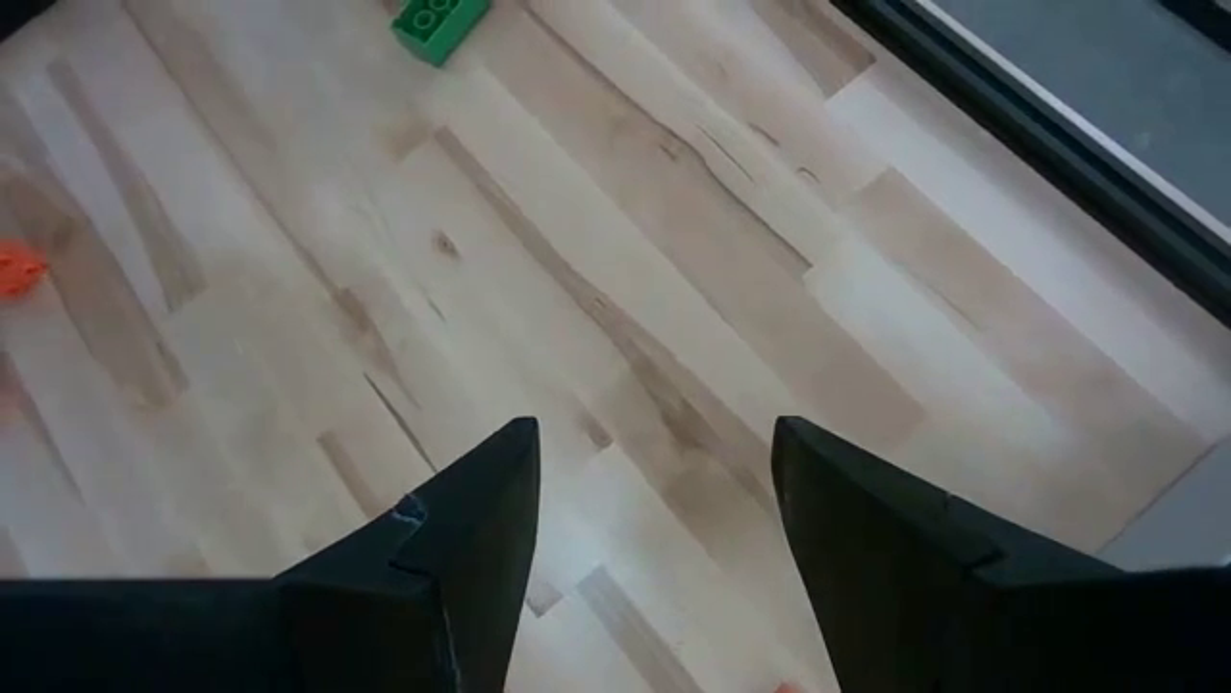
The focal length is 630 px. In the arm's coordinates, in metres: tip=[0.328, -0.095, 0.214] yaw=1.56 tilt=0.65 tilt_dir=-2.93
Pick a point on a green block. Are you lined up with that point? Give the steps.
Green block: pixel (437, 31)
Going straight down, the gripper lands at: (705, 491)
Gap right in the picture ~ -0.154 m
Gap up in the picture ~ 0.277 m
Picture right, in the arm's axes = (cos(yaw), sin(yaw)) = (cos(1.56), sin(1.56)) = (0.011, 1.000)
Picture up, in the arm's axes = (-sin(yaw), cos(yaw)) = (-1.000, 0.011)
Move = gap right * picture right + gap up * picture up = -0.154 * (0.011, 1.000) + 0.277 * (-1.000, 0.011) = (-0.279, -0.151) m
Target = tip + move = (0.328, -0.095) + (-0.279, -0.151) = (0.049, -0.246) m
Distance to move = sqrt((-0.279)**2 + (-0.151)**2) = 0.317 m
Lined up (within 0.02 m)? 0.317 >= 0.02, so no
